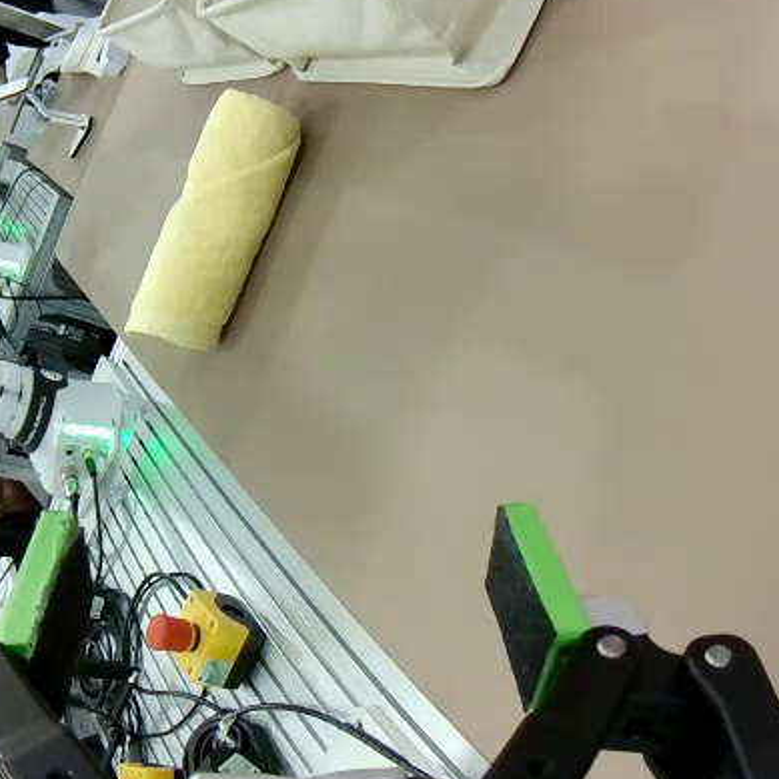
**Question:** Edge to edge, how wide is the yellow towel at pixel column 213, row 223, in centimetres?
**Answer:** ~8.0 cm.

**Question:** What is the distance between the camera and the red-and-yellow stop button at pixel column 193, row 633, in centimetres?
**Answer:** ~66.1 cm.

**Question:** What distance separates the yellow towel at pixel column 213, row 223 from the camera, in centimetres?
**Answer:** ~56.6 cm.

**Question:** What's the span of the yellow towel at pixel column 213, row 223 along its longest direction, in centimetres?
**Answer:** ~21.1 cm.

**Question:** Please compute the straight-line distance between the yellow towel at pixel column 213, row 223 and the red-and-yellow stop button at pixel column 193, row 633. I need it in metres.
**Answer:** ~0.392 m.

